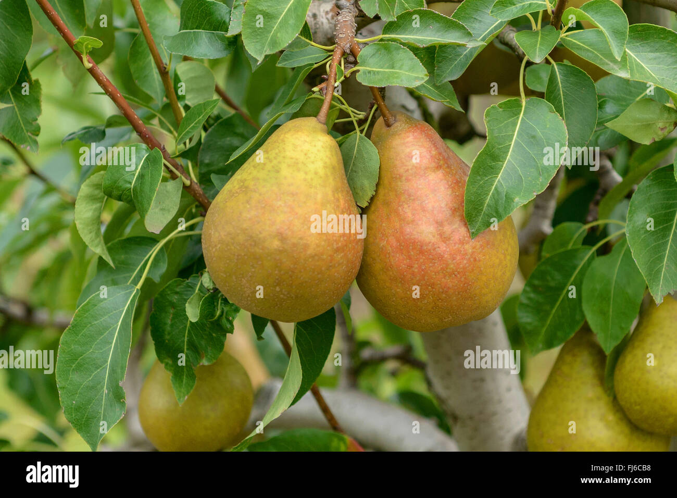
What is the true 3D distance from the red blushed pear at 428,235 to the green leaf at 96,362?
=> roughly 15.3cm
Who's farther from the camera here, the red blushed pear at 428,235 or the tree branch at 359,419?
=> the tree branch
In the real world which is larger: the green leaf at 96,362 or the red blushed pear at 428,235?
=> the red blushed pear
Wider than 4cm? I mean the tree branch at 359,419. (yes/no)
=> no
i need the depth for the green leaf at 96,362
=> roughly 39.3cm
